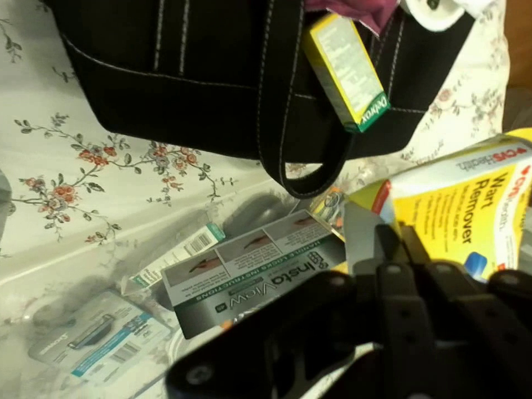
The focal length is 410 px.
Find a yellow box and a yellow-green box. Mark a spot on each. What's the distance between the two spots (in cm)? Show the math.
Yellow box: at (454, 205), depth ≈ 18.3 cm
Yellow-green box: at (349, 71), depth ≈ 35.4 cm
Difference across the image ≈ 12.1 cm
Depth difference = 35.4 − 18.3 = 17.1 cm
Total distance = √(difference across the image² + depth difference²) = √(12.1² + 17.1²) = 20.9 cm
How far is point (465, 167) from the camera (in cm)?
18.2
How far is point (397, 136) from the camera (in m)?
0.47
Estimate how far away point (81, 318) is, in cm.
42.6
